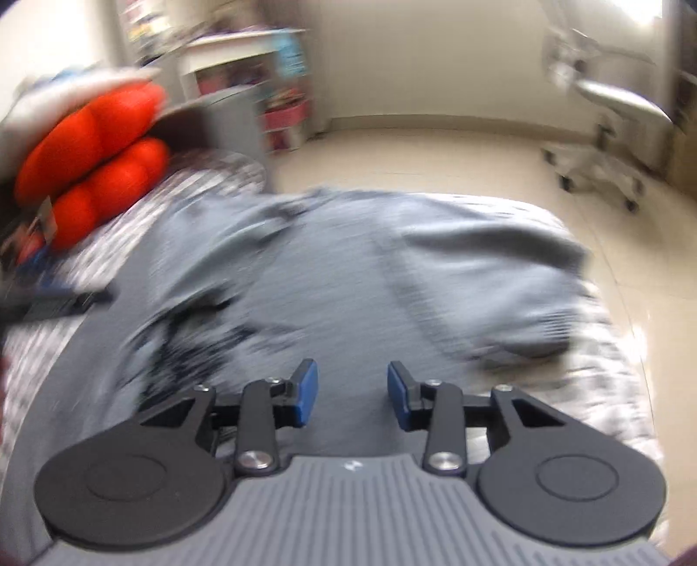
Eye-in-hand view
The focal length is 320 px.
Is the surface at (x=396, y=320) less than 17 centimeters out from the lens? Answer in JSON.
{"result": false}
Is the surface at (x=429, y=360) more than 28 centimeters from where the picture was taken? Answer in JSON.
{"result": false}
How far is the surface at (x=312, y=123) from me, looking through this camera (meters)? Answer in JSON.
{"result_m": 1.854}
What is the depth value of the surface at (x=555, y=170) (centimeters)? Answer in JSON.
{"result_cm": 123.1}
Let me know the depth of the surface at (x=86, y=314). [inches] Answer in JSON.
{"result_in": 10.2}
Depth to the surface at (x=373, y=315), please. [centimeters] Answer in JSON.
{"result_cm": 21.9}
